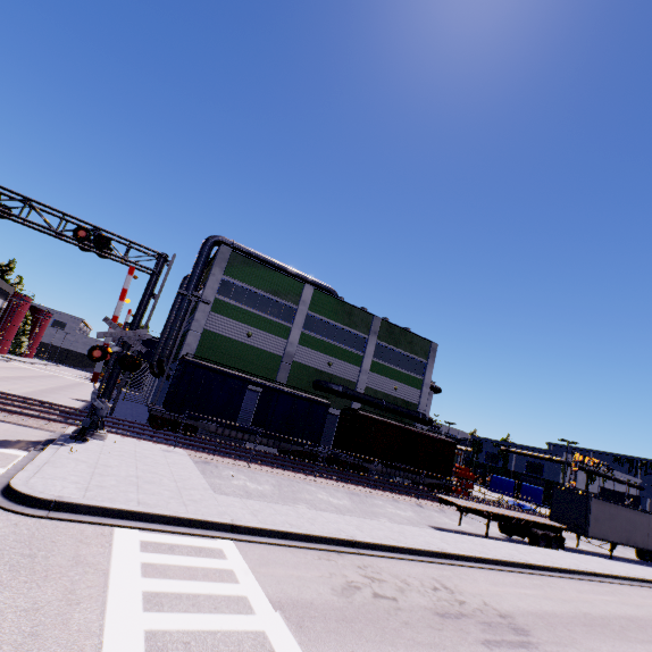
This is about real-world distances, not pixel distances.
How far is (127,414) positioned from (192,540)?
23.4 m

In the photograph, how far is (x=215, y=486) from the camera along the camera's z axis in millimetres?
15088

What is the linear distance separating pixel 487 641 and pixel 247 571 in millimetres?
5346

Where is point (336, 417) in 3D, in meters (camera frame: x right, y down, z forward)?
(0.99, 8.63, 33.76)

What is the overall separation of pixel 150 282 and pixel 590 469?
290 ft

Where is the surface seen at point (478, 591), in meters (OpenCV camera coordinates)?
(4.53, 7.89, 10.59)

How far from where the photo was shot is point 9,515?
23.8 ft

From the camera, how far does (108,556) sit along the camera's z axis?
6.73 metres

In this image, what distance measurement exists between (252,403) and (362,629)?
24527mm

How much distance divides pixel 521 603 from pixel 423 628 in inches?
210

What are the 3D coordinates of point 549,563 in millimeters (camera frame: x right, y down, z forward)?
(9863, 10562, 15863)

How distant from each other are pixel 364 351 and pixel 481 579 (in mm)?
24713

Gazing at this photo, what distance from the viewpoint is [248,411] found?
98.2 feet

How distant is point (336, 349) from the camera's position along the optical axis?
3430 cm

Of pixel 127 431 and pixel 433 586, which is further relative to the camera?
pixel 127 431

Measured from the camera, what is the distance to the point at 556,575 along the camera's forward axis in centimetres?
1507

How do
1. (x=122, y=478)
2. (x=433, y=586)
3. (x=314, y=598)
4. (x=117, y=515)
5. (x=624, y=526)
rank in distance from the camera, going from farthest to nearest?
(x=624, y=526)
(x=122, y=478)
(x=433, y=586)
(x=117, y=515)
(x=314, y=598)

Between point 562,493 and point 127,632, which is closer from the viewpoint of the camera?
point 127,632

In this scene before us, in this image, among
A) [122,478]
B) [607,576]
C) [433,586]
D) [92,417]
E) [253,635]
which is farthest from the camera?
[607,576]

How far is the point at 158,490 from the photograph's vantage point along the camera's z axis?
1079 cm

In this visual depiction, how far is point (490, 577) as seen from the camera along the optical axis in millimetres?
12313

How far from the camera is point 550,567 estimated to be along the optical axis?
1553cm
